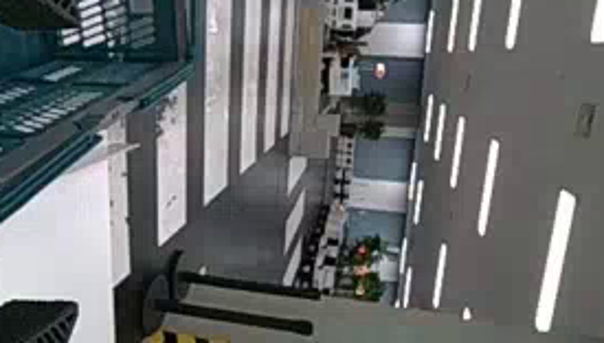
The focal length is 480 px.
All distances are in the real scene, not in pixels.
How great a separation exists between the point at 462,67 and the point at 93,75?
9018 millimetres

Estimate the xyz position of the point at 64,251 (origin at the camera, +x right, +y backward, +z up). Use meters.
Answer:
(-0.270, -0.519, -0.092)

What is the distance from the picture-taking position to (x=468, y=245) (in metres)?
7.17

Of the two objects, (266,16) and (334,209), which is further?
(334,209)

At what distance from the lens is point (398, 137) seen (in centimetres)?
1373.4

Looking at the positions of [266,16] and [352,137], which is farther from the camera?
[352,137]

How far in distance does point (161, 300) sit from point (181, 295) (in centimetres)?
39.5

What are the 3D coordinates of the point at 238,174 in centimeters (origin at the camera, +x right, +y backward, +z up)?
(-56.1, -410.2, -2.8)

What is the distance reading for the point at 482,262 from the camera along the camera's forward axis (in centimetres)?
637.2

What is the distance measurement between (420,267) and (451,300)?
3.19 metres

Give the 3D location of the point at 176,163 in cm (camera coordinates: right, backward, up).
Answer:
(-73.7, -273.5, 4.5)

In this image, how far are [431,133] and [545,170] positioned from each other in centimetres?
724.8

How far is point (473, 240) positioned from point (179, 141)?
209.56 inches

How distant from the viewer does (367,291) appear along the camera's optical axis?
10871mm

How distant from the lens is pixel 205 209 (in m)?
3.35

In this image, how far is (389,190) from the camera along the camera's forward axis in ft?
45.95

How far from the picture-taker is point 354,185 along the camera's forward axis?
46.686ft

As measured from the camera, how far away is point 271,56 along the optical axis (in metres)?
4.95

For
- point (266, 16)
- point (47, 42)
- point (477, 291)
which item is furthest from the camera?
point (477, 291)

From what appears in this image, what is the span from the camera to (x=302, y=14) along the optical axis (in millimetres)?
6531

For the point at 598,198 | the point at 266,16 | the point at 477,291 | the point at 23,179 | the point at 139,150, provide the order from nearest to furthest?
the point at 23,179
the point at 139,150
the point at 598,198
the point at 266,16
the point at 477,291

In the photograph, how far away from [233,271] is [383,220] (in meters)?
10.15

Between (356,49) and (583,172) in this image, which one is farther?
(356,49)
